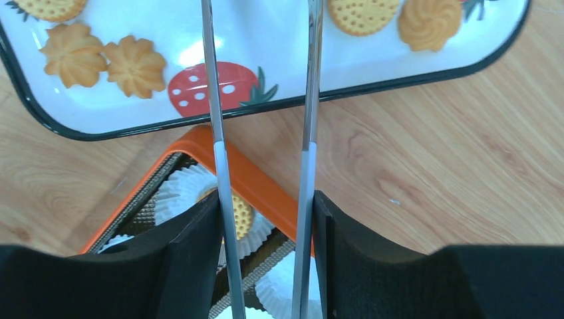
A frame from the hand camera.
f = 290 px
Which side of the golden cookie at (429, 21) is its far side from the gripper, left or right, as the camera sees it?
right

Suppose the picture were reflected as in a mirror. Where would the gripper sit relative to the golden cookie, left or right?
right

